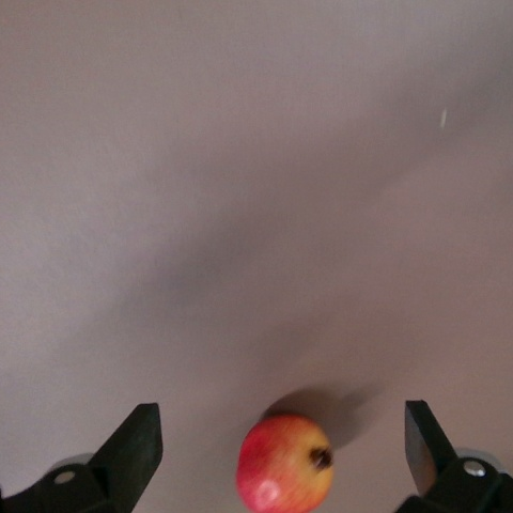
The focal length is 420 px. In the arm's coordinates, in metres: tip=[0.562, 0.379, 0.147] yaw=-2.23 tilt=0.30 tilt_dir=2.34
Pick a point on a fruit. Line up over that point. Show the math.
Fruit: pixel (284, 472)
Going straight down, the gripper lands at: (301, 258)
Error right in the image ≈ -0.011 m
Error up in the image ≈ -0.141 m
Image right, in the arm's axes = (cos(yaw), sin(yaw)) = (cos(-2.23), sin(-2.23)) = (-0.612, -0.790)
Image up, in the arm's axes = (-sin(yaw), cos(yaw)) = (0.790, -0.612)
Move = error right · image right + error up · image up = -0.011 · (-0.612, -0.790) + (-0.141) · (0.790, -0.612) = (-0.105, 0.095) m
Target = tip + move = (0.562, 0.379) + (-0.105, 0.095) = (0.457, 0.474) m
Length of the move = √((-0.105)² + 0.095²) = 0.142 m
Lined up before moving (within 0.02 m)? 0.142 ≥ 0.02, so no
